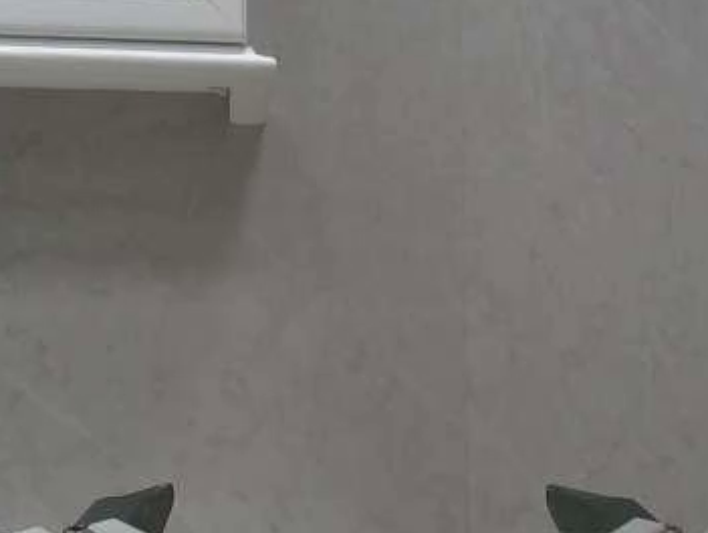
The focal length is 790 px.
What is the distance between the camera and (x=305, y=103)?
65.7cm

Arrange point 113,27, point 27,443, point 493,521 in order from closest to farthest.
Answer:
point 113,27 < point 27,443 < point 493,521

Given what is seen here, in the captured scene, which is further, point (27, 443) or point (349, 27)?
point (349, 27)

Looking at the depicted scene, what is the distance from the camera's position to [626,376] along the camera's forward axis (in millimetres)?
682

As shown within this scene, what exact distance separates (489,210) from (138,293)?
298mm

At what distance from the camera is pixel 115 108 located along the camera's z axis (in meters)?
0.63

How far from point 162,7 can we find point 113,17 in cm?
3.3

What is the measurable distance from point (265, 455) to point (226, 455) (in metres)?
0.03

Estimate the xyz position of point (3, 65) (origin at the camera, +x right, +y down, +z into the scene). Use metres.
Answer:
(-0.234, -0.134, 0.523)

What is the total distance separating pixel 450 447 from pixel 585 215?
0.755 ft

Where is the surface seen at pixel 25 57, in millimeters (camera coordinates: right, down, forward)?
(-217, -137, 518)

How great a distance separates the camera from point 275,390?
24.98 inches

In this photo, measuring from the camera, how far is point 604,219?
690 millimetres

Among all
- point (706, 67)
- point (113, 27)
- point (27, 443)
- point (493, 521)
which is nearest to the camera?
point (113, 27)

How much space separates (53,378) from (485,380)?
0.35 metres

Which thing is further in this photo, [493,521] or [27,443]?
[493,521]

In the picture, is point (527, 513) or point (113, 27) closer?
point (113, 27)

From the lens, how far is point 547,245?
2.233 feet

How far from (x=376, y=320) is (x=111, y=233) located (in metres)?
0.22

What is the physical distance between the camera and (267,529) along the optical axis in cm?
62.3

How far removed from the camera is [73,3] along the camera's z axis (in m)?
0.52

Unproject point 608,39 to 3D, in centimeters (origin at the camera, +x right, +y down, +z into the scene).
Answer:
(21.9, -19.6, 70.2)

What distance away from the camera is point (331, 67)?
662 mm
